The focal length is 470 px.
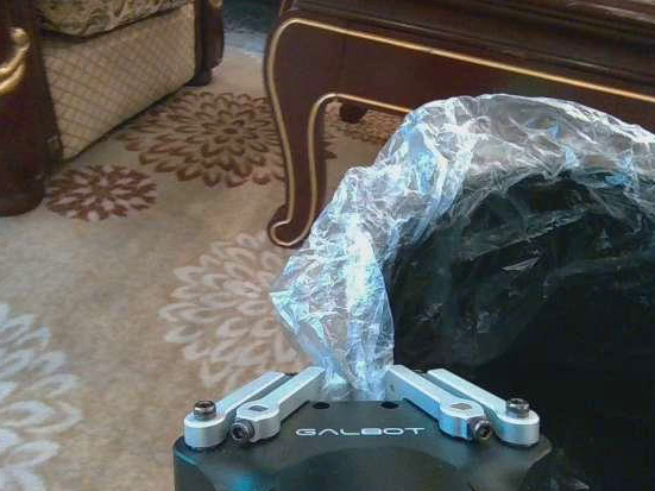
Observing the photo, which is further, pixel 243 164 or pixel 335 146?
pixel 335 146

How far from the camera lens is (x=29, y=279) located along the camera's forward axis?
2.458 feet

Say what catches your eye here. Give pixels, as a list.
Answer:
- crinkled clear bag [414,235]

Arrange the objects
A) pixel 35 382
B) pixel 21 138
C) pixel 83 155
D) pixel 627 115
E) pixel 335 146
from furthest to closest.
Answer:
pixel 335 146, pixel 83 155, pixel 21 138, pixel 627 115, pixel 35 382

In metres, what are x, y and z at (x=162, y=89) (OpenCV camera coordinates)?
(-0.450, -0.425, 1.279)

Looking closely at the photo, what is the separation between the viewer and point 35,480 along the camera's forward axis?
1.680 ft

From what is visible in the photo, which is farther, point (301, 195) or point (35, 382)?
point (301, 195)

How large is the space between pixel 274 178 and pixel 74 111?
17.44 inches

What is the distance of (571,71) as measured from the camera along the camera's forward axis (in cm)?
64.3

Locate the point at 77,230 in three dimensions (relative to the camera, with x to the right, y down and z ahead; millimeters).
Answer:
(-464, -28, 866)

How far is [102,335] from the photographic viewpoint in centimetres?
68.5

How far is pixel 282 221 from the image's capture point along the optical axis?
89.7cm

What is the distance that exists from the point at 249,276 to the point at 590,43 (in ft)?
2.04

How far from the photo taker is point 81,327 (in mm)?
691

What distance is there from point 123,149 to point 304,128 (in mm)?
574

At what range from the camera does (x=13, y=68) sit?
2.446 ft

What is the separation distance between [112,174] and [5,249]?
11.86 inches

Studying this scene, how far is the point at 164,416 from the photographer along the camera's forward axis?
599 mm
